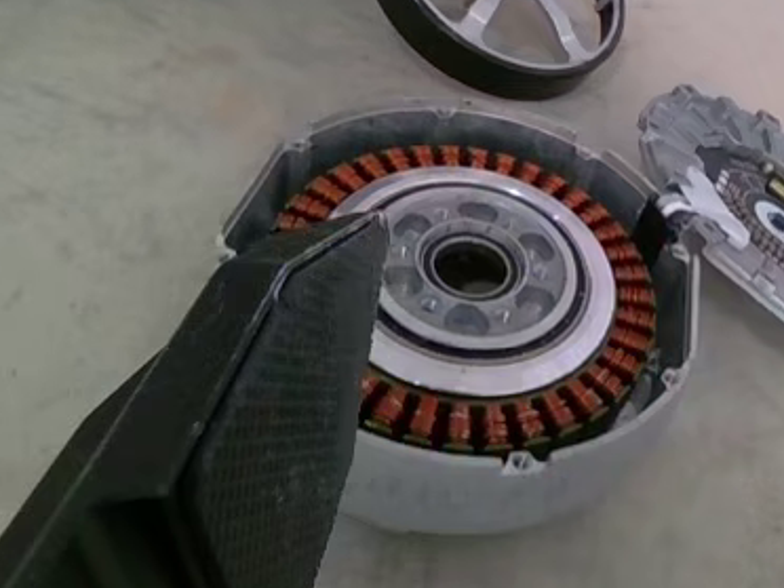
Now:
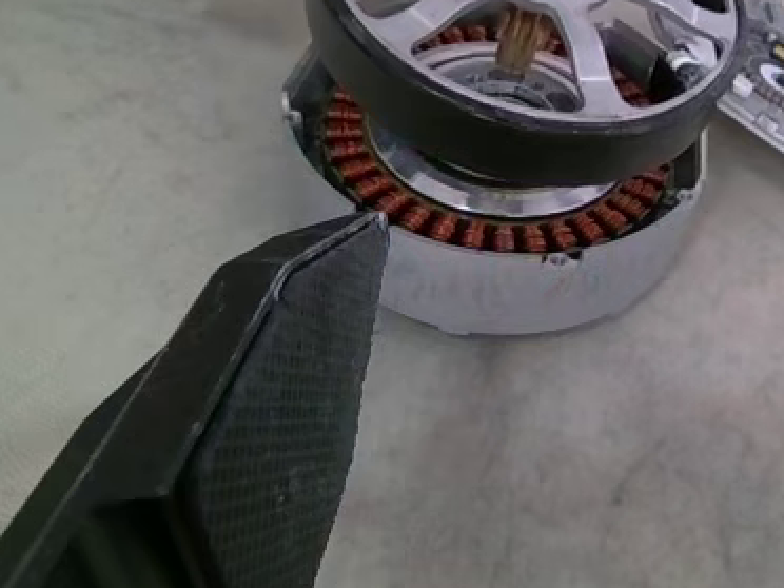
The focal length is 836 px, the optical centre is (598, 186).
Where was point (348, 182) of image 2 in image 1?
hidden
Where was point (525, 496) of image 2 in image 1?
out of view
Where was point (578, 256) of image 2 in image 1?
[545, 458]
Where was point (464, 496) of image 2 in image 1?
out of view
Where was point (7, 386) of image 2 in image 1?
out of view
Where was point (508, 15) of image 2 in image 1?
moved
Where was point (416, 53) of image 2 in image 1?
moved
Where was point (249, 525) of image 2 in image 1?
on the gripper
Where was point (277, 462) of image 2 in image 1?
on the gripper
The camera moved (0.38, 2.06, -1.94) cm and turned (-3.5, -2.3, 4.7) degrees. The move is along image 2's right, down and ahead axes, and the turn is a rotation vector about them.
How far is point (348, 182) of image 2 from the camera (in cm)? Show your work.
In image 1: hidden, so can't triangulate
Depth ≈ 14.6 cm
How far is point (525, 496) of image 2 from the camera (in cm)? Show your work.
In image 1: out of view, so can't triangulate
Depth ≈ 14.3 cm
